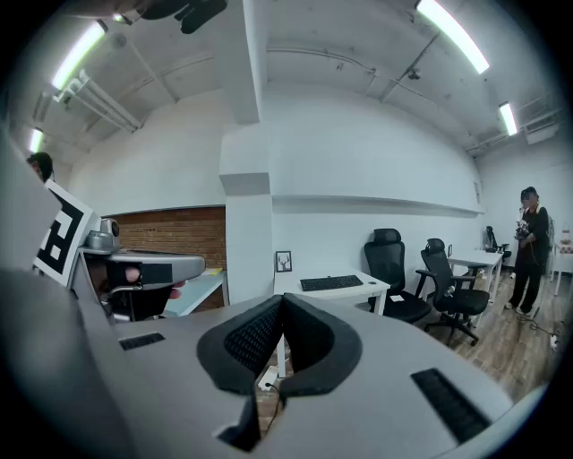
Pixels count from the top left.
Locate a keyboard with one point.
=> (x=331, y=282)
